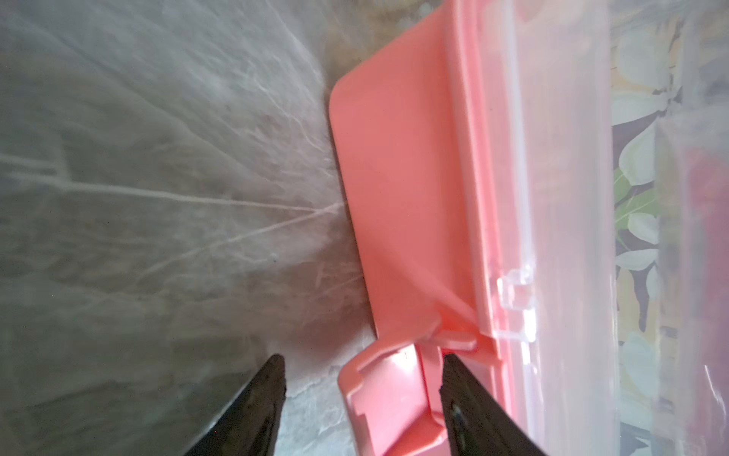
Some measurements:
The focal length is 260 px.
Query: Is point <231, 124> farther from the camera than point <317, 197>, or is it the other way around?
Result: point <317, 197>
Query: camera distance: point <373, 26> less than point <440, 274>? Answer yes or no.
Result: No.
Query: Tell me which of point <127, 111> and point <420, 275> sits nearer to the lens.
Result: point <127, 111>
